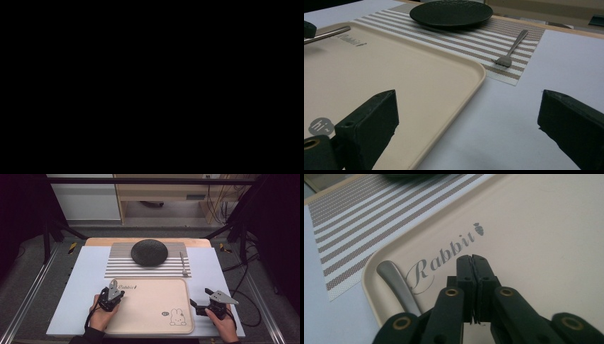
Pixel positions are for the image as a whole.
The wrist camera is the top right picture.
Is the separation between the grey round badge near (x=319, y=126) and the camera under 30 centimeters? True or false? True
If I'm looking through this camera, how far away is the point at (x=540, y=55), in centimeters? 26.8 centimeters
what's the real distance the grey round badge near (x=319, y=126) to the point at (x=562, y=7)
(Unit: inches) 58.5 inches
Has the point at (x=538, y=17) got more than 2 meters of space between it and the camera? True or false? False
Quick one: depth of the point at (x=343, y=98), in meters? 0.191 meters
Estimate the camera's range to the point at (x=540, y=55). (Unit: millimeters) 266 millimeters
